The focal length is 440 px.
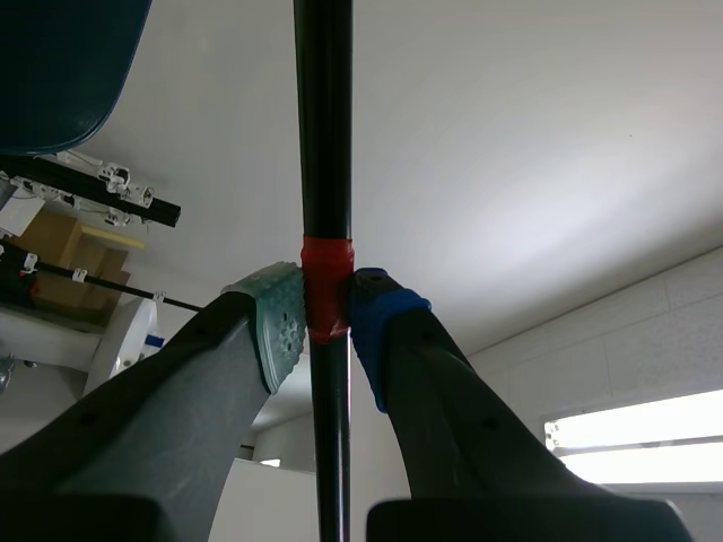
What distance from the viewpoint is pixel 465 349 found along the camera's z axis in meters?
2.673

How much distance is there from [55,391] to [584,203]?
2.312m

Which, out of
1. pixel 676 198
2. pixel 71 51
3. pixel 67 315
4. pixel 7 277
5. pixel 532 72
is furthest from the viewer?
pixel 67 315

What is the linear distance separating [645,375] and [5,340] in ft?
8.397

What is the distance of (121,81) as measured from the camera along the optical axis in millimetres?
420

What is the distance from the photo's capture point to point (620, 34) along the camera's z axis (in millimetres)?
998

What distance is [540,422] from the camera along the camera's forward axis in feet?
6.769

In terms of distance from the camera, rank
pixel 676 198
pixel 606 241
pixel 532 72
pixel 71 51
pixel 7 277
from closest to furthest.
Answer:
pixel 71 51
pixel 532 72
pixel 676 198
pixel 606 241
pixel 7 277

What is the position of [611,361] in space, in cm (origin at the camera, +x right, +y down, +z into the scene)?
(100.5, 38.7, 181.3)

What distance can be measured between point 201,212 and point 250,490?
1.379 meters

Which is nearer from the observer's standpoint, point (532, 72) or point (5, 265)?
point (532, 72)

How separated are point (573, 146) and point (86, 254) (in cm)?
207.1

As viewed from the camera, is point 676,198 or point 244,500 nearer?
point 676,198

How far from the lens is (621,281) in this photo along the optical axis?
184.0 cm

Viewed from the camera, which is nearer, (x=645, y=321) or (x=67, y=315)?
(x=645, y=321)

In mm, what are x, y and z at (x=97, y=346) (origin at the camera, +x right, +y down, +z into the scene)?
(-1187, 340, 1916)

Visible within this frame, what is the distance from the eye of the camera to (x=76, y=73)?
391 mm

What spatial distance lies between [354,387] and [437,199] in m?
1.425

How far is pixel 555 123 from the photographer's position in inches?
48.20

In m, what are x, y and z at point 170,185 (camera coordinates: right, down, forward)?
(-0.747, -0.312, 1.654)

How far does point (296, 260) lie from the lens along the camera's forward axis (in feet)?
6.562

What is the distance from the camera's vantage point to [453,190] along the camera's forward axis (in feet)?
4.935

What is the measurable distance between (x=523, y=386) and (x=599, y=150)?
135.6 centimetres
